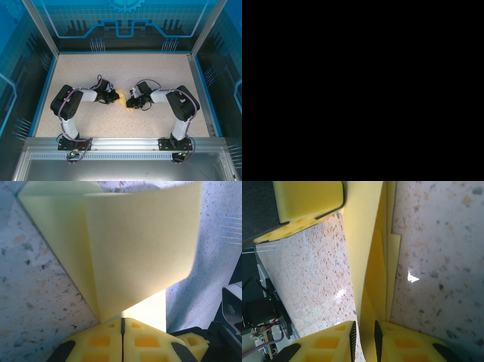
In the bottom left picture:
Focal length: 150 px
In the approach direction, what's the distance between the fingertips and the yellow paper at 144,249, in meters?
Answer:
0.011 m
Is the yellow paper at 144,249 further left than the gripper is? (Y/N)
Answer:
N
